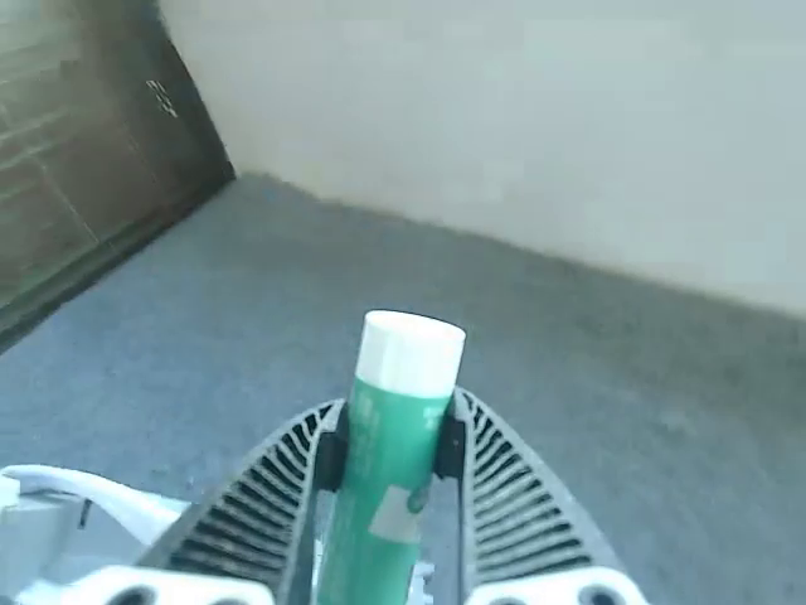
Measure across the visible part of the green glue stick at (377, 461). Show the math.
Physical size ≈ 1.8 cm
Edges: (347, 455), (431, 472)
Size in the image = √((431 − 347)² + (472 − 455)²) = 86 px
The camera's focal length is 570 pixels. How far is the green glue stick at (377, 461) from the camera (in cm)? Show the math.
Distance from the camera = focal length × physical size / size in the image = 570 × 1.8 / 86 = 11.9 cm
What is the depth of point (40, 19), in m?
0.549
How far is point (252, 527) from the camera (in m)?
0.090
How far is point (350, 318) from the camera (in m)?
0.497
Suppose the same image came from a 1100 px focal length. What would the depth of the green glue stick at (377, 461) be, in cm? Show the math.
Distance from the camera = focal length × physical size / size in the image = 1100 × 1.8 / 86 = 23.0 cm
